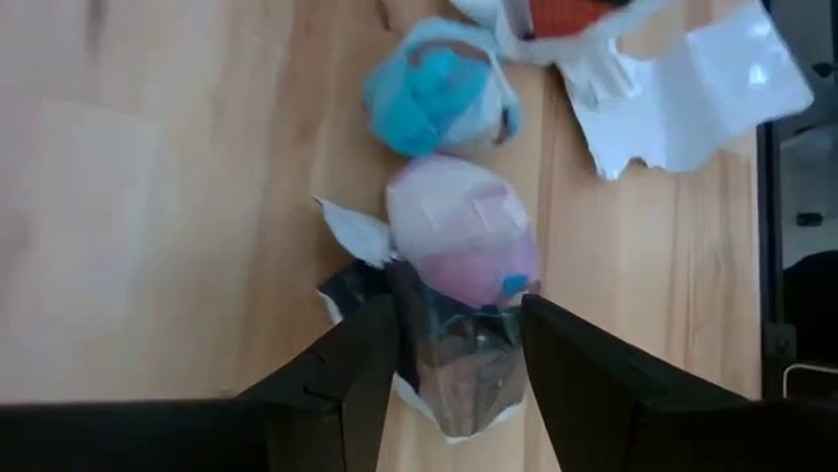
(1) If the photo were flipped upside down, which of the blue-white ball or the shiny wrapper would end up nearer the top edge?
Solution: the shiny wrapper
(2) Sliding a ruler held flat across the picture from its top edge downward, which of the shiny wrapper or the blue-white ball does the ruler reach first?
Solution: the blue-white ball
